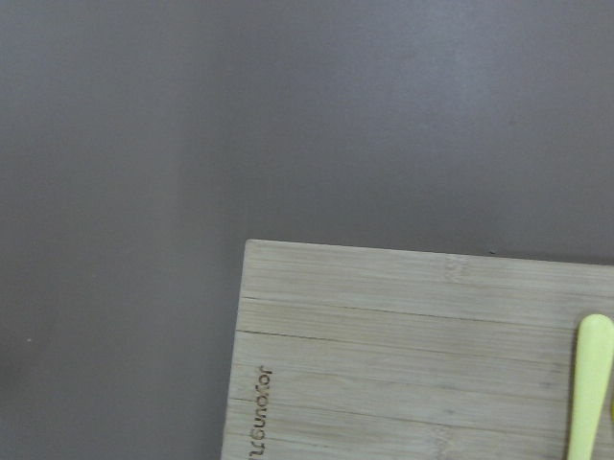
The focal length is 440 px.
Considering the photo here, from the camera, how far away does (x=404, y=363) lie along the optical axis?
29.5 cm

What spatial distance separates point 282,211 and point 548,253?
191mm

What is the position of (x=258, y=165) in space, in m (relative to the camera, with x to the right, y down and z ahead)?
(-0.038, -0.049, 0.342)

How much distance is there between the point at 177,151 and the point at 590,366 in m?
0.324

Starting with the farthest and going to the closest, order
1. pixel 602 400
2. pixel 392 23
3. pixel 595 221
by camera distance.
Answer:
1. pixel 392 23
2. pixel 595 221
3. pixel 602 400

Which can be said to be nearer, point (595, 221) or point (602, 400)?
point (602, 400)

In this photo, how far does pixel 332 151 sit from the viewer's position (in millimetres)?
336

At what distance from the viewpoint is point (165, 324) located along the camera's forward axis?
33.4cm

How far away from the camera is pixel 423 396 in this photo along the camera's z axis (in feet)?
0.955

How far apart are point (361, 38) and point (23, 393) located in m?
0.379

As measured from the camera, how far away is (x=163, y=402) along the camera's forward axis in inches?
12.88

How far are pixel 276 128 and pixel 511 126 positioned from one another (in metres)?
0.174

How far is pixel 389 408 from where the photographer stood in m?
0.293

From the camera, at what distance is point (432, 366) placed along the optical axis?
0.293 meters

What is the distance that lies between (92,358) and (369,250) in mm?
225

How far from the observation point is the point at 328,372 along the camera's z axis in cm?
30.1

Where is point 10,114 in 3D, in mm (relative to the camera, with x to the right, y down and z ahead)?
(-250, -96, 370)

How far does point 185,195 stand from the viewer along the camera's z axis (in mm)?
345

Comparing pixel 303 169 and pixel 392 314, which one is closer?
pixel 392 314

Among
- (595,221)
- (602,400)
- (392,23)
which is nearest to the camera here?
(602,400)

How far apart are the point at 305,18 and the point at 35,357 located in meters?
0.340

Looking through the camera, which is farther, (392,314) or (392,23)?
(392,23)

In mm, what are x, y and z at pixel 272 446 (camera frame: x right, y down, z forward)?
(-23, 148, 300)
